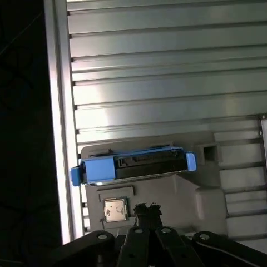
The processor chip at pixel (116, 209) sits 0.330 metres from the camera.
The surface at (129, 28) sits 0.363 metres from the camera.
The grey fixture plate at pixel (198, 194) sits 0.214 metres from the camera.
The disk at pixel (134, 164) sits 0.201 metres from the camera.
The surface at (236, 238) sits 0.356 metres from the camera.
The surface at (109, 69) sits 0.359 metres from the camera.
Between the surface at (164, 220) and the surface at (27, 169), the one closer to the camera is the surface at (164, 220).
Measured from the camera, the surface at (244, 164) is 0.362 metres away.
